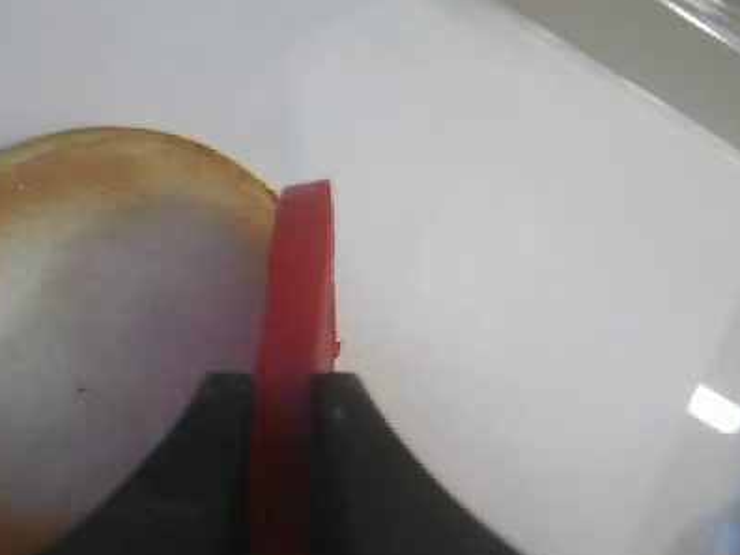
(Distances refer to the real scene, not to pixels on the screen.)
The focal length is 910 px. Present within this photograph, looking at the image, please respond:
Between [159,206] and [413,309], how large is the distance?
0.07 m

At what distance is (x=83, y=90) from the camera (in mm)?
196

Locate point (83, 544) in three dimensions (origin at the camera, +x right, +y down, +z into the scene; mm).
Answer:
(-24, 22, 75)

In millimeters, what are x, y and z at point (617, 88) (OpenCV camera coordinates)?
(61, -47, 231)

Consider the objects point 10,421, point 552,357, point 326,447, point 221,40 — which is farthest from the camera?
point 552,357

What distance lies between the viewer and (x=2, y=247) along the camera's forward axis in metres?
0.17

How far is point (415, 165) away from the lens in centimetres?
21.8

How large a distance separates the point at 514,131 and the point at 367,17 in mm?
45

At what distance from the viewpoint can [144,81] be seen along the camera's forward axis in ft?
0.66

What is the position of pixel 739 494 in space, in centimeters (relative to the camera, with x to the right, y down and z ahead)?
(9.1, 5.4, 23.9)

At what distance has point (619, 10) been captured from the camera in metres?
0.21

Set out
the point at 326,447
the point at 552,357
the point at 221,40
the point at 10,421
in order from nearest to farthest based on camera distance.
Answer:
the point at 326,447 < the point at 10,421 < the point at 221,40 < the point at 552,357

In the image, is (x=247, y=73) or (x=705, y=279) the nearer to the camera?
(x=247, y=73)

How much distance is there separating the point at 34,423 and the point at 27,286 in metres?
0.03

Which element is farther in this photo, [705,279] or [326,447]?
[705,279]

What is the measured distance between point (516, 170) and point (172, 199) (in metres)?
0.09

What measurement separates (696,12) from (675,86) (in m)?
0.02

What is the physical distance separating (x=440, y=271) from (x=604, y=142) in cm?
5.3

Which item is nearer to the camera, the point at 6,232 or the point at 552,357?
the point at 6,232

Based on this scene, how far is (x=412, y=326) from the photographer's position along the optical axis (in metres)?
0.22

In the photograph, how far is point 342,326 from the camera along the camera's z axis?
21.3 cm

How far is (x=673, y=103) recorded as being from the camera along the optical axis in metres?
0.23

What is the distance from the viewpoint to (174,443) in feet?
0.31
